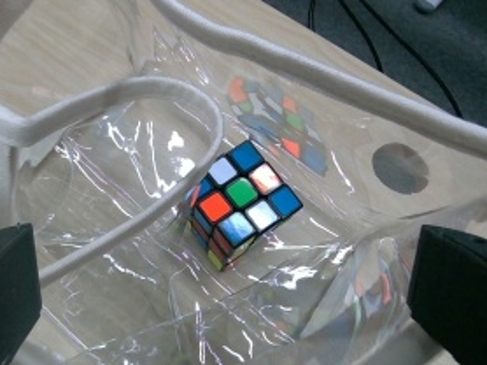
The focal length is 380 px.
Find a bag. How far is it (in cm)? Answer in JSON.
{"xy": [100, 100], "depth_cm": 14.6}
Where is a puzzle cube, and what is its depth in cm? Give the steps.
Location: (244, 200)
Edges: (195, 233), (274, 172)
Size in the image = sqrt((274 - 195)^2 + (233 - 172)^2) = 100 px
Real size: about 6.6 cm
Distance = focal length * real size / size in the image = 380 * 6.6 / 100 = 25.1 cm
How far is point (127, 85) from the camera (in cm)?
15.4
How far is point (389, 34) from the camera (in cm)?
122.9
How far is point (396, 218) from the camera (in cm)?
30.0
